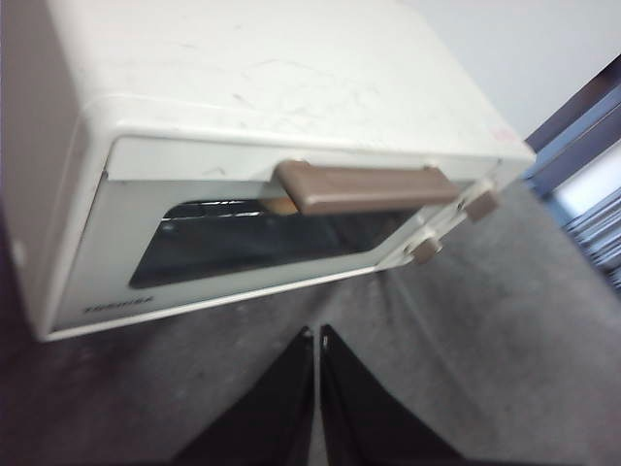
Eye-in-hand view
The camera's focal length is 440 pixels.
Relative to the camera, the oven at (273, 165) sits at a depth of 8.1 in.
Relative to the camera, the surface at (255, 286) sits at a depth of 13.9 in.
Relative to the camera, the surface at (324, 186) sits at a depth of 8.2 in.
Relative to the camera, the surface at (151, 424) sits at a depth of 11.4 in.
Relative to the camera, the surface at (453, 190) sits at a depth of 11.2 in.
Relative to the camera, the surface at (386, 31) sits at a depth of 14.3 in.
